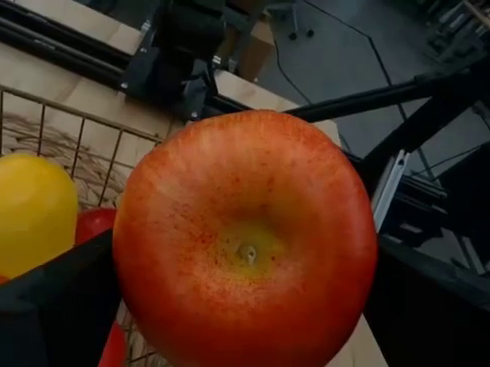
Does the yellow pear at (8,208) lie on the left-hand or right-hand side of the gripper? left
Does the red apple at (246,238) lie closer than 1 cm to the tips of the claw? No
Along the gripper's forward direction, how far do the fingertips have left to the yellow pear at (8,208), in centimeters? 7.4
